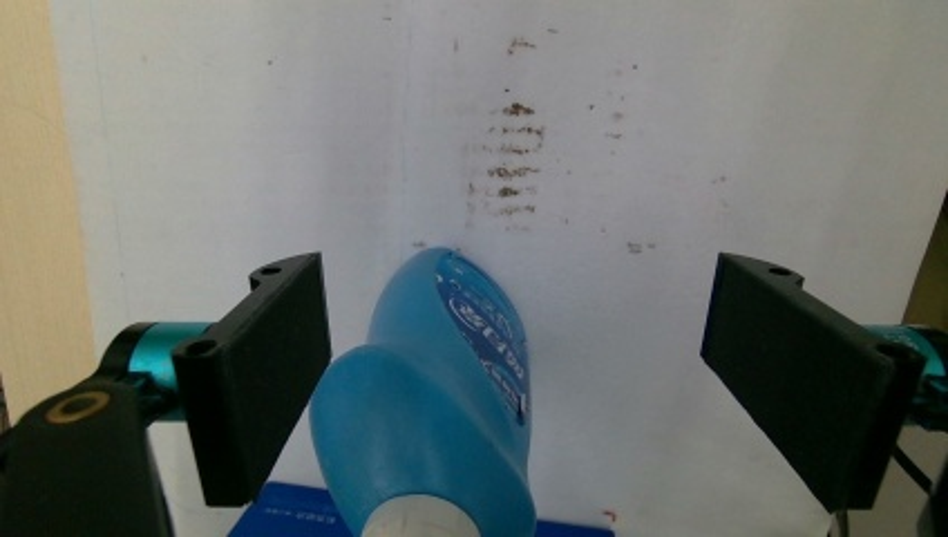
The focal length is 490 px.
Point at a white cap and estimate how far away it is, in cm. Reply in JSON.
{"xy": [416, 515], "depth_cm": 12.1}
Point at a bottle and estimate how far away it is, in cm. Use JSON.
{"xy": [419, 410], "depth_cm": 13.9}
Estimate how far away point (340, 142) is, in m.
0.28
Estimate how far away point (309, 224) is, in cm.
29.2
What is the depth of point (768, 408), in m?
0.09
